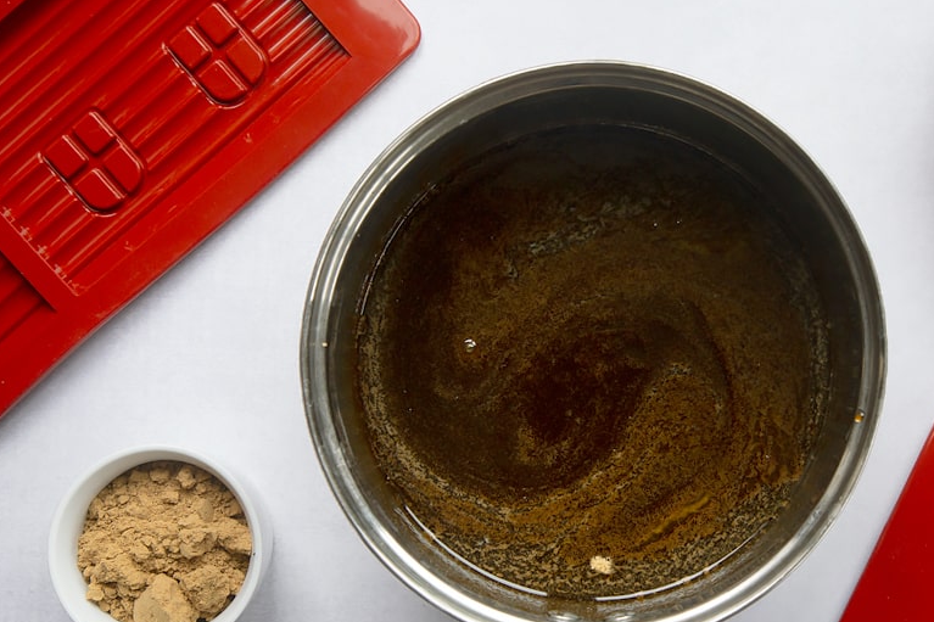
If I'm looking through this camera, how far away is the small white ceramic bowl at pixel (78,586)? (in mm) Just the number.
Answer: 370
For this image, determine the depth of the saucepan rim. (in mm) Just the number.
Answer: 331
